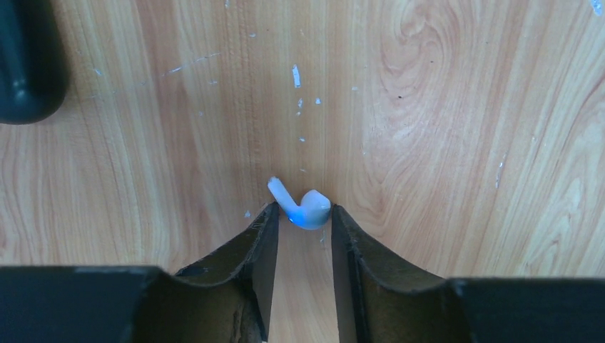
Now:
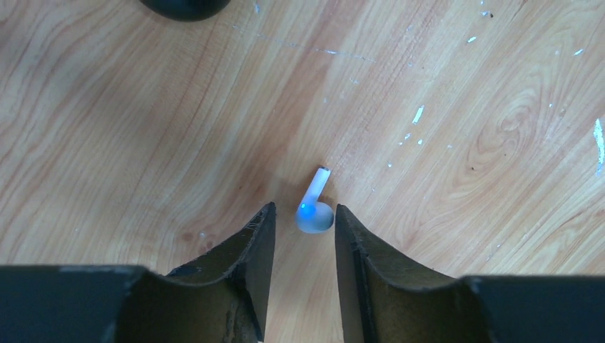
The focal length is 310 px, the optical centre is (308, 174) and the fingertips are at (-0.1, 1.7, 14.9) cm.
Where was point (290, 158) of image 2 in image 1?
[207, 177]
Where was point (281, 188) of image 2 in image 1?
[218, 206]
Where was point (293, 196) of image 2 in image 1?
[234, 207]
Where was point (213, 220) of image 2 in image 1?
[185, 254]
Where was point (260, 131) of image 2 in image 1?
[168, 167]
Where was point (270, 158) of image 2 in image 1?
[192, 185]
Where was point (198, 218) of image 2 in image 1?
[173, 257]
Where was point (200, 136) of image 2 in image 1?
[130, 193]
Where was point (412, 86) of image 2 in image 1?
[269, 53]
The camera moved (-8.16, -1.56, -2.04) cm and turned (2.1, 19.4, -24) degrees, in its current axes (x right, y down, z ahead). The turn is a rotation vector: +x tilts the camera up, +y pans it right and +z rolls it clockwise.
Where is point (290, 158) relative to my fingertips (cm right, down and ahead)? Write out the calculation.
In image 1: (207, 177)
Lens distortion: small
Without the rotation = (207, 177) rotated by (-2.1, -19.4, 24) degrees = (82, 116)
Shift in x = 82 - 290 = -208 px
Pixels from centre = 82 - 308 = -226 px
Depth = (focal length × move right - pixels from centre × move ahead) / shift = (310 × (-8.16) - (-226) × (-2.04)) / (-208) = (-2529.6 - 461.04) / (-208) = -2990.64 / (-208) = 14.4 cm
Right of the camera = (x - centre x) × depth / focal length = (290 - 308) × 14.4 / 310 = -0.8 cm
Down from the camera = (y - centre y) × depth / focal length = (158 - 174) × 14.4 / 310 = -0.7 cm
Offset = (right, down, depth) - fingertips = (-0.8, -0.7, 14.4) - (-0.1, 1.7, 14.9) = (-0.7, -2.4, -0.5) cm
Between the fingers? no
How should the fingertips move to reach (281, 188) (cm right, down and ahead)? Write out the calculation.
In image 1: (218, 206)
Lens distortion: small
Without the rotation = (218, 206) rotated by (-2.1, -19.4, 24) degrees = (80, 153)
Shift in x = 80 - 281 = -201 px
Pixels from centre = 80 - 308 = -228 px
Depth = (focal length × move right - pixels from centre × move ahead) / shift = (310 × (-8.16) - (-228) × (-2.04)) / (-201) = (-2529.6 - 465.12) / (-201) = -2994.72 / (-201) = 14.9 cm
Right of the camera = (x - centre x) × depth / focal length = (281 - 308) × 14.9 / 310 = -1.3 cm
Down from the camera = (y - centre y) × depth / focal length = (188 - 174) × 14.9 / 310 = 0.7 cm
Offset = (right, down, depth) - fingertips = (-1.3, 0.7, 14.9) - (-0.1, 1.7, 14.9) = (-1.2, -1.0, 0.0) cm
Between the fingers? maybe
